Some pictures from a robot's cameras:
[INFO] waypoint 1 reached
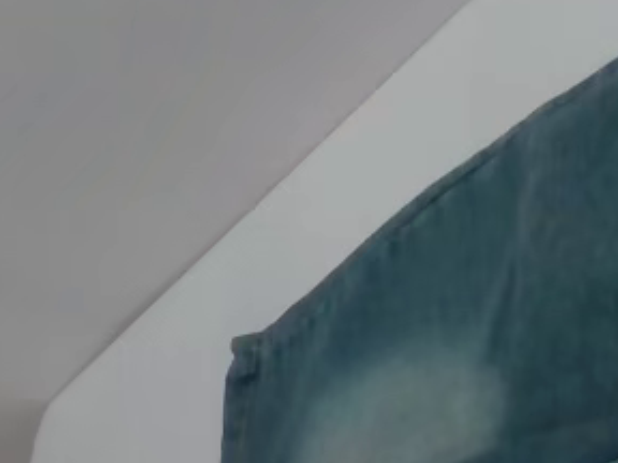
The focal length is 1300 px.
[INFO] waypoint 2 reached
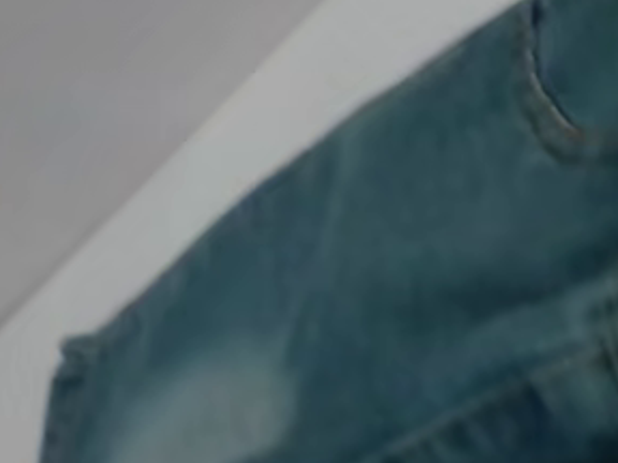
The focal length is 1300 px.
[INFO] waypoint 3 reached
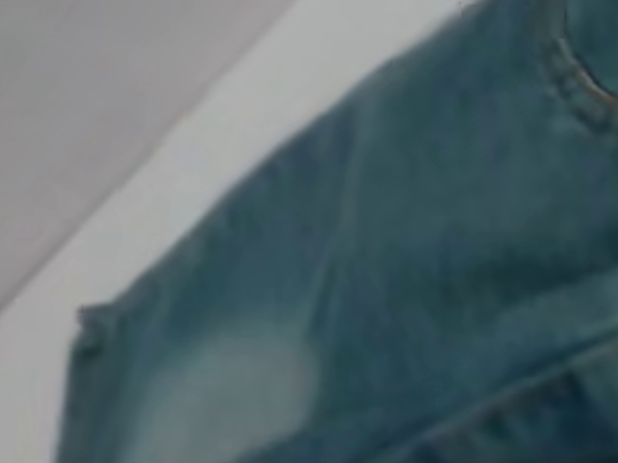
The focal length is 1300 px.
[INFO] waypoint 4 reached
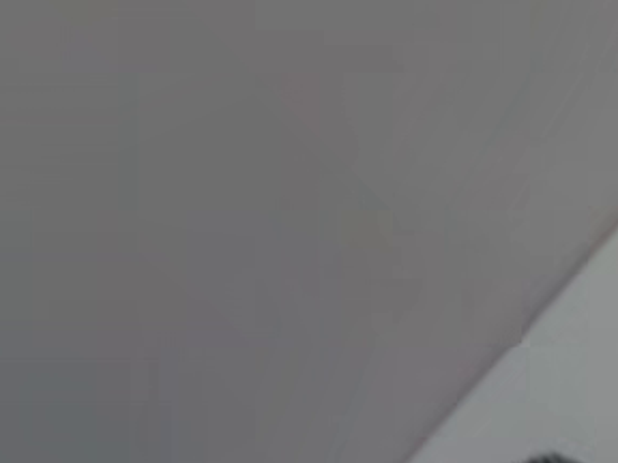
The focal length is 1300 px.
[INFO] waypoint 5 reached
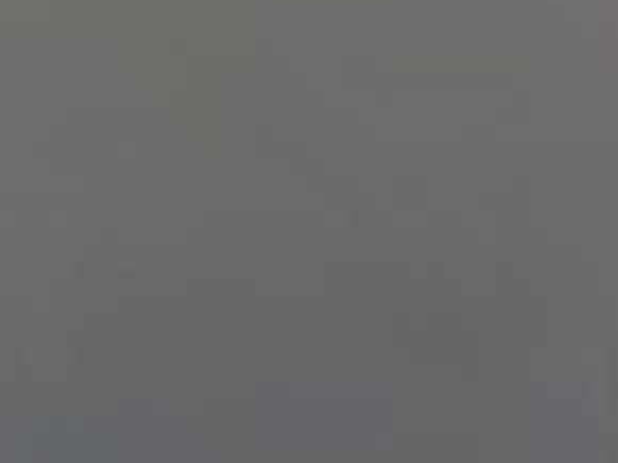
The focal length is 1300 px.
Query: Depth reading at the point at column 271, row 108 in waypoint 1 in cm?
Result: Approximately 66.3 centimeters
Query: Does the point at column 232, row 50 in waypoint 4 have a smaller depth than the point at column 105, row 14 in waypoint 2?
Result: Yes
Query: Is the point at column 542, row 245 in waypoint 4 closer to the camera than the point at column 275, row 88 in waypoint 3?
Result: Yes
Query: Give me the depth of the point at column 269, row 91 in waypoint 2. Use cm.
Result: Approximately 57.5 centimeters
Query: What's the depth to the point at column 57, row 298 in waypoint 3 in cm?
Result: Approximately 74.2 centimeters
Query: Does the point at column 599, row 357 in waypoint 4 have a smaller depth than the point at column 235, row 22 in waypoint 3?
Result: Yes
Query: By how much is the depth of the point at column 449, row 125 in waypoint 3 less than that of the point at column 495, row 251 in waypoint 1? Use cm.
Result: 9.9 centimeters
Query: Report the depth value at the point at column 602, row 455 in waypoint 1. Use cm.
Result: Approximately 35.2 centimeters
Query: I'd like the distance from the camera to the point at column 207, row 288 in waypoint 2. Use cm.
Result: Approximately 53.3 centimeters
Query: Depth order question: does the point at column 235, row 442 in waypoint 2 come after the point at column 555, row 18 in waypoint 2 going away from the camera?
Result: Yes
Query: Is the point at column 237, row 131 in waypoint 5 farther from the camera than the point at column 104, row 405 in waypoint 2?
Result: No
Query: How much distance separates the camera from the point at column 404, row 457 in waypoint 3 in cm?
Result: Approximately 30.9 centimeters
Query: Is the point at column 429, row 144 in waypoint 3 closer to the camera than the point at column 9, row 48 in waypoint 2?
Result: Yes
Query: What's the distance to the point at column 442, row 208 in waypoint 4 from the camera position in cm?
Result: Approximately 37.5 centimeters
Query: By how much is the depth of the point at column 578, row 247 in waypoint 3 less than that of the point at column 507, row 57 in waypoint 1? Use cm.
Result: 22.6 centimeters
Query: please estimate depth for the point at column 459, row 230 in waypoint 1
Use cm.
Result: Approximately 51.4 centimeters
